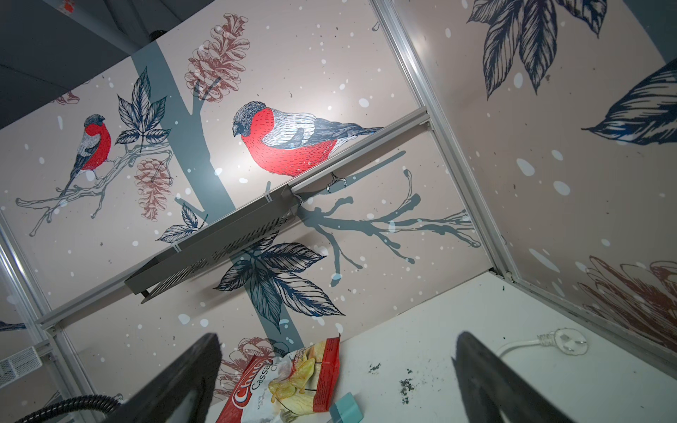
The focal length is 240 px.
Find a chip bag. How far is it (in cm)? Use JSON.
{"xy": [285, 386], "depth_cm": 50.7}
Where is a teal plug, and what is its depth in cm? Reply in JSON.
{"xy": [344, 404], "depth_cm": 40.3}
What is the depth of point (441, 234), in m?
0.643
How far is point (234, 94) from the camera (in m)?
0.668
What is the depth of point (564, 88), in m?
0.269
